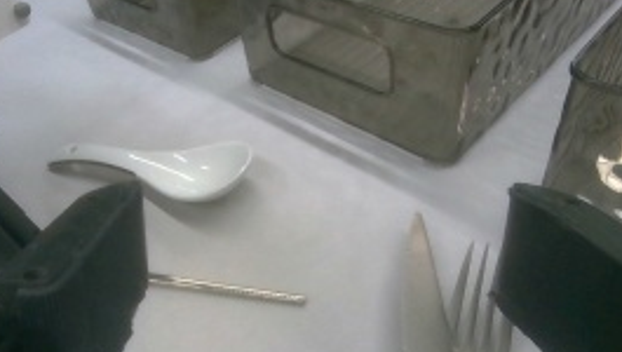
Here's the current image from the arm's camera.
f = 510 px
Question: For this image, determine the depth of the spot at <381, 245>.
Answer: 231 mm or so.

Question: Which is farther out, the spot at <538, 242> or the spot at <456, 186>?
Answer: The spot at <456, 186>, I'd say.

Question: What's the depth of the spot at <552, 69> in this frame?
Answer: Estimated at 315 mm.

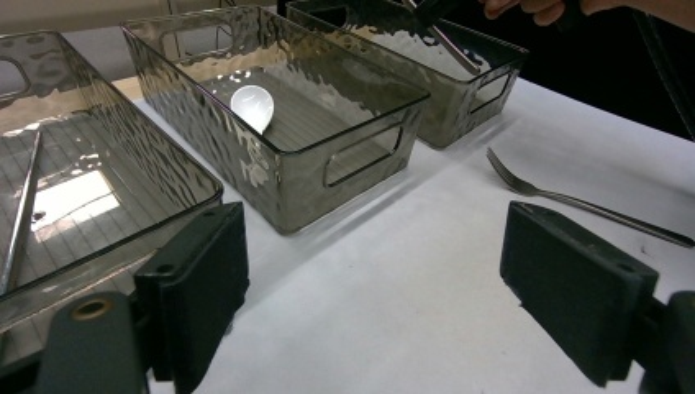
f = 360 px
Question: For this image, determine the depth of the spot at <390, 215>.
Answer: 295 mm or so.

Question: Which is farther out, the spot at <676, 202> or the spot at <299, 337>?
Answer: The spot at <676, 202>, I'd say.

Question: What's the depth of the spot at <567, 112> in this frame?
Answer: Estimated at 473 mm.

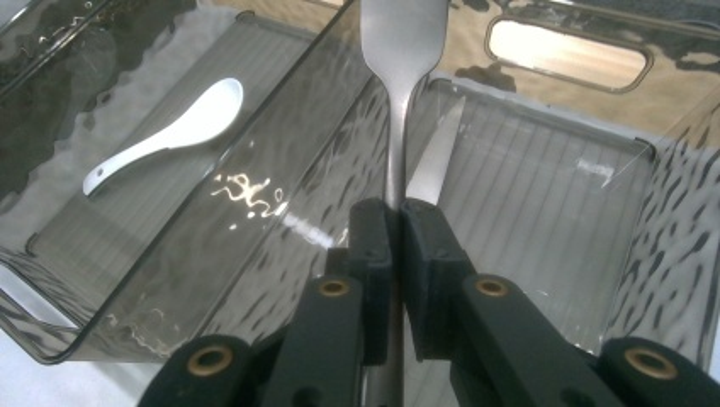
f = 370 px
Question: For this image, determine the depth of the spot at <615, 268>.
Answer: 199 mm or so.

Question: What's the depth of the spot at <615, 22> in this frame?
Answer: Estimated at 184 mm.

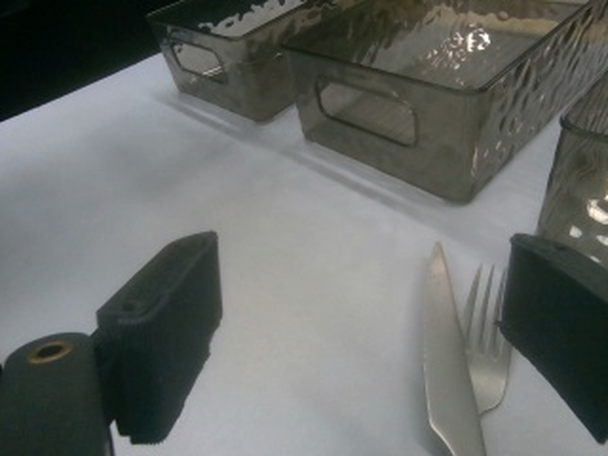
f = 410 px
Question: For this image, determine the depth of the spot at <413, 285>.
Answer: 217 mm or so.

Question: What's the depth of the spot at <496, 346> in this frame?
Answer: Estimated at 183 mm.

